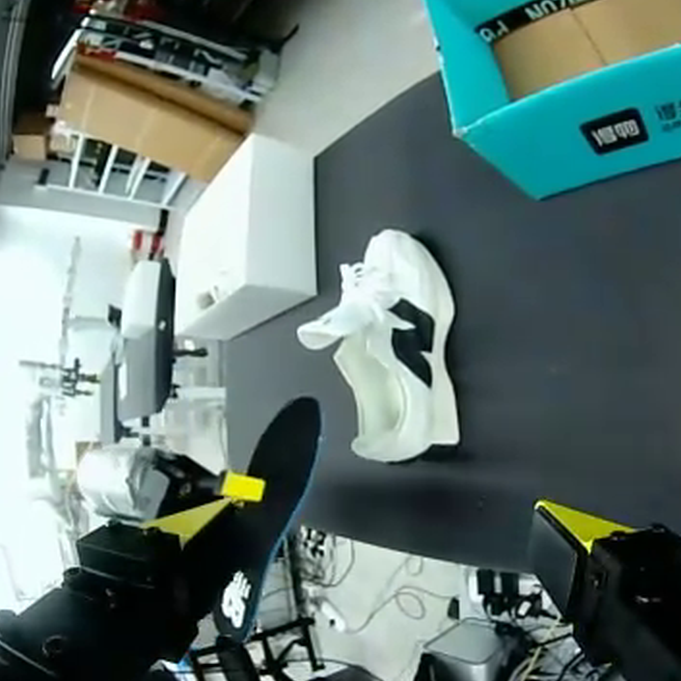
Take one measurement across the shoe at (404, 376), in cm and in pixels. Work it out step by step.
Real span ≈ 24.5 cm
Edges: (351, 265), (438, 446)
Apparent span = √((438 − 351)² + (446 − 265)²) = 201 px
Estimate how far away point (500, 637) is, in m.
0.989
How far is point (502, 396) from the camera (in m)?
0.438
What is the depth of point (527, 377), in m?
0.418
